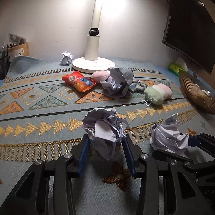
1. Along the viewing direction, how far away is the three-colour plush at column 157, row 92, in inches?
8.4 inches
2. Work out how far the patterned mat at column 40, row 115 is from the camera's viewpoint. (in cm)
15.2 centimetres
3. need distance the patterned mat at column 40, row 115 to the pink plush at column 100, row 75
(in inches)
6.0 inches
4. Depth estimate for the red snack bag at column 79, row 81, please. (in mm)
208 millimetres
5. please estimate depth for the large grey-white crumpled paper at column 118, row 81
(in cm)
19.6 centimetres
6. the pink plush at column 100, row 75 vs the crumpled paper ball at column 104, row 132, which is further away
the pink plush
